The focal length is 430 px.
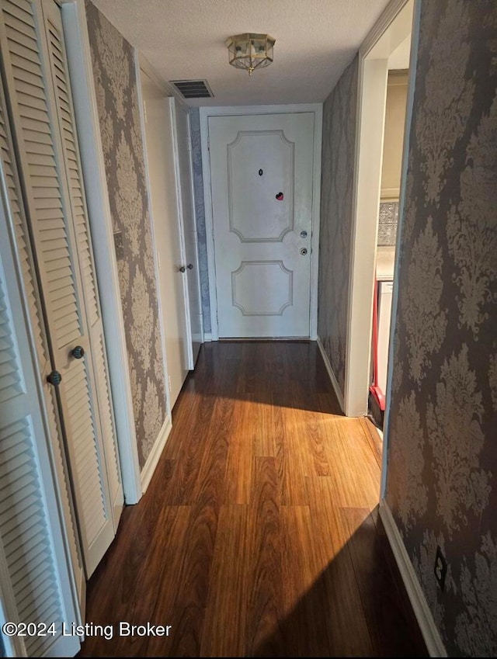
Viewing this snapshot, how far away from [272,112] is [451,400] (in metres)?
3.16

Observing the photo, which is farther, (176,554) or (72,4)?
(176,554)

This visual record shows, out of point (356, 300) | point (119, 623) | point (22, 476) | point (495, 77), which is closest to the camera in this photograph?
point (495, 77)

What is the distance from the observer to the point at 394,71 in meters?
2.62

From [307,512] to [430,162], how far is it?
1.45 metres

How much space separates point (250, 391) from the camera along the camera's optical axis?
9.97 feet

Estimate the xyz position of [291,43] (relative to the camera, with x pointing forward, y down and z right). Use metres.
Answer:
(2.01, -1.34, 0.20)

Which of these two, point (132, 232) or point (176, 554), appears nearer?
point (176, 554)

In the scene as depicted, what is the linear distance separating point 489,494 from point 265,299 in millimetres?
3203

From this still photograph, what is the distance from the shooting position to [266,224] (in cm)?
381

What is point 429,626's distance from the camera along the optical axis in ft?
4.15

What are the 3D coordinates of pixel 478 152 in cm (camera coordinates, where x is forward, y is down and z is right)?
(94, -39, 51)

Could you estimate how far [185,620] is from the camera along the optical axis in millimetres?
1381

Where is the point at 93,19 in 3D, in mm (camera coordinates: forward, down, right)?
(1553, -1125, -563)

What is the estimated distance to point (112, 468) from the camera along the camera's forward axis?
1762 millimetres

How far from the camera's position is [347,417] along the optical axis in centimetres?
264

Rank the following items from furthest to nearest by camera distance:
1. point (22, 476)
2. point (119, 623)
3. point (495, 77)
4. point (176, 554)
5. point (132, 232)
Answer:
point (132, 232)
point (176, 554)
point (119, 623)
point (22, 476)
point (495, 77)

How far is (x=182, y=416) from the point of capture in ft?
8.94

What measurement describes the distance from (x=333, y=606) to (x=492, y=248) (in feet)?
4.06

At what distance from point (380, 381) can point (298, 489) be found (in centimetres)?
105

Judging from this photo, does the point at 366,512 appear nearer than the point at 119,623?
No

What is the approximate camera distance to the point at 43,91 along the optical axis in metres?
1.22

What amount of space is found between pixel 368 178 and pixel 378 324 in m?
0.92
